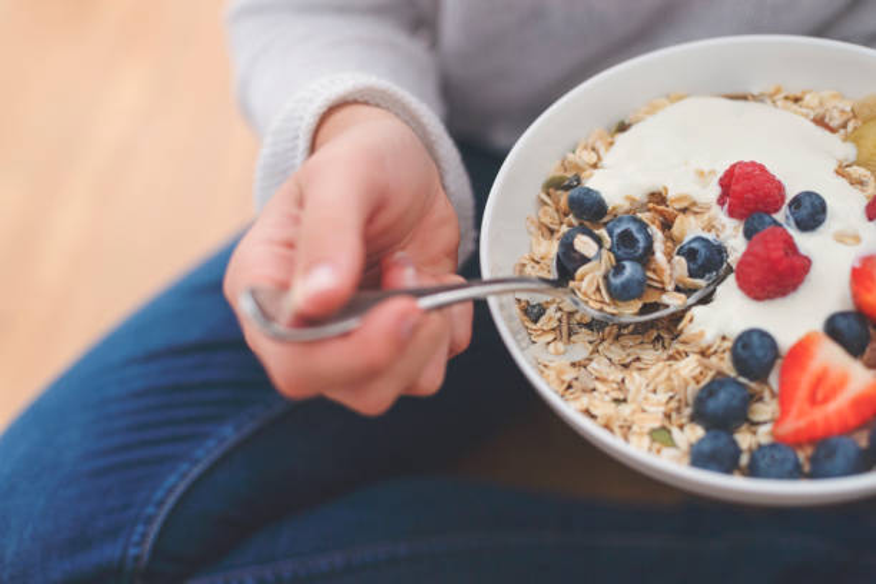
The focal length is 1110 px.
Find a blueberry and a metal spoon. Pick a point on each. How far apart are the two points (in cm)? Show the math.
Blueberry: at (836, 458), depth ≈ 34.2 cm
Metal spoon: at (434, 298), depth ≈ 35.4 cm
Offset across the image ≈ 13.3 cm
Depth offset = 35.4 − 34.2 = 1.2 cm
Straight-line distance = √(offset across the image² + depth offset²) = √(13.3² + 1.2²) = 13.4 cm
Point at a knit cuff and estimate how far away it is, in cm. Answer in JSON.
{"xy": [375, 93], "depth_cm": 44.4}
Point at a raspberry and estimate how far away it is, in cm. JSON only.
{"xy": [772, 265], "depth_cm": 35.6}
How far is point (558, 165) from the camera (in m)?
0.405
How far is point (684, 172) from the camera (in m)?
0.393
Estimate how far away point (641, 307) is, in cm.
38.0
